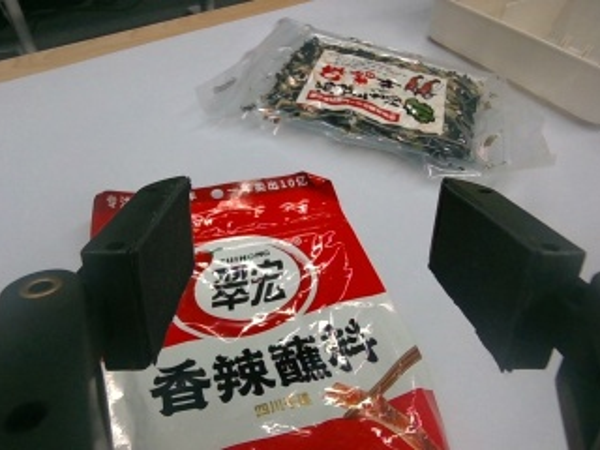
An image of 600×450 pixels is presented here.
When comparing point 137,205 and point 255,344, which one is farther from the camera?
point 255,344

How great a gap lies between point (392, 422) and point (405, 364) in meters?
0.031

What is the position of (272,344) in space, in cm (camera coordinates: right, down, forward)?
(-1.4, 6.1, 20.7)

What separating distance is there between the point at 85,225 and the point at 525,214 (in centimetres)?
24.0

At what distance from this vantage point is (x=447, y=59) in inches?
17.30

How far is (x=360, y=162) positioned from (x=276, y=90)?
0.097 m

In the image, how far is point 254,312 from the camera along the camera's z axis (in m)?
0.220

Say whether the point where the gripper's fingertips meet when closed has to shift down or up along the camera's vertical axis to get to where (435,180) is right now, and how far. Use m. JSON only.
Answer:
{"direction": "up", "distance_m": 0.029}

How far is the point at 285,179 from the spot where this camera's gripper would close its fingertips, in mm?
175

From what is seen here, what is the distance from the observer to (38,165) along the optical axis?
0.276 m

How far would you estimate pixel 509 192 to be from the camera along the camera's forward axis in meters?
0.310

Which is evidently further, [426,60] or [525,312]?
[426,60]

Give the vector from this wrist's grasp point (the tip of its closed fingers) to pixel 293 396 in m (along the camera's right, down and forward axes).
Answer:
(-0.005, 0.083, 0.078)

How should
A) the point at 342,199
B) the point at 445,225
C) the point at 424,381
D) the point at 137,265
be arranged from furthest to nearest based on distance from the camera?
the point at 342,199, the point at 424,381, the point at 445,225, the point at 137,265

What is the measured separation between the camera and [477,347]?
22.4 cm

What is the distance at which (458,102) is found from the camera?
1.176 feet

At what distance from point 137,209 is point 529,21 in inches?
19.61

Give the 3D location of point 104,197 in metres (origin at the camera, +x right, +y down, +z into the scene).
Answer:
(-0.113, -0.016, 0.231)

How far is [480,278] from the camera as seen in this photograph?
90mm

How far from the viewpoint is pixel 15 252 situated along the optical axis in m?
0.229

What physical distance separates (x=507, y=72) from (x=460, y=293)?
391 mm

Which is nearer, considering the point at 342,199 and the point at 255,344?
the point at 255,344

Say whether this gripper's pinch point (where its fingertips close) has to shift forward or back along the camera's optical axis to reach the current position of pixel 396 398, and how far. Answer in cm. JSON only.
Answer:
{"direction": "forward", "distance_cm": 8.3}

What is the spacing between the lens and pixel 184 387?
7.21 inches

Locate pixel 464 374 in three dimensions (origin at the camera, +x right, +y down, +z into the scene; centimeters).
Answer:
(8.5, 7.8, 21.3)

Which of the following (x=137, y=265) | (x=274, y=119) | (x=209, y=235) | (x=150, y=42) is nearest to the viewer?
(x=137, y=265)
